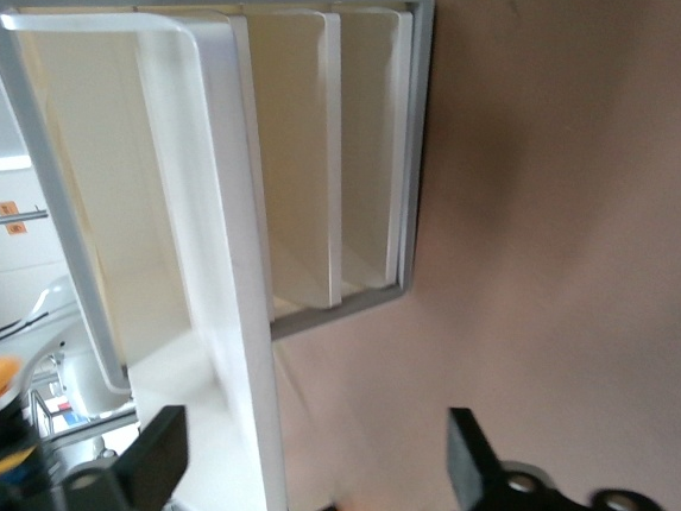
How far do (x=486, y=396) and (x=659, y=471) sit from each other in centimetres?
14.4

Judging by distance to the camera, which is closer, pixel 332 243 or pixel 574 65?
pixel 574 65

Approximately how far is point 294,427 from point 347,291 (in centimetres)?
66.6

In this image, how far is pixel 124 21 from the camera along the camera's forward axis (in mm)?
259

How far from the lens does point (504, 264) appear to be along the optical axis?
35.1 centimetres

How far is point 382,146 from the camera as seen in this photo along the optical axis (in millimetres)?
414

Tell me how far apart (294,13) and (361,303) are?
0.858 feet

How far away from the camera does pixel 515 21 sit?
11.67 inches

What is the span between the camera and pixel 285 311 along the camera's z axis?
43.9 cm

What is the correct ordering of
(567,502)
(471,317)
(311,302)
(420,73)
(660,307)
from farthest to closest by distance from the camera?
(311,302), (471,317), (420,73), (660,307), (567,502)

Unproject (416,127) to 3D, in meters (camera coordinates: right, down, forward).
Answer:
(0.065, -0.109, 0.392)

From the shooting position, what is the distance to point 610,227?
269 millimetres

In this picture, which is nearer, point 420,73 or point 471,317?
point 420,73

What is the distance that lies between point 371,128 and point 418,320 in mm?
198

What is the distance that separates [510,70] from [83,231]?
0.999ft

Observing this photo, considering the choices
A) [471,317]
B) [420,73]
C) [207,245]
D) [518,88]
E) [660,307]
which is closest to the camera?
[660,307]

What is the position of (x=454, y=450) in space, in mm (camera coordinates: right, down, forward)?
(35, 61, 141)

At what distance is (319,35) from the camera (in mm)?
334

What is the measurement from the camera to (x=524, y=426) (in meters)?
0.367

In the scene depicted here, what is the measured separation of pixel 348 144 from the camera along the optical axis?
402mm

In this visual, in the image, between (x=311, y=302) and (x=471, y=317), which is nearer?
(x=471, y=317)

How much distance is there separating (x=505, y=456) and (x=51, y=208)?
0.399m

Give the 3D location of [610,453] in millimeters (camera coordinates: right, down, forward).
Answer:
(180, 132, 300)
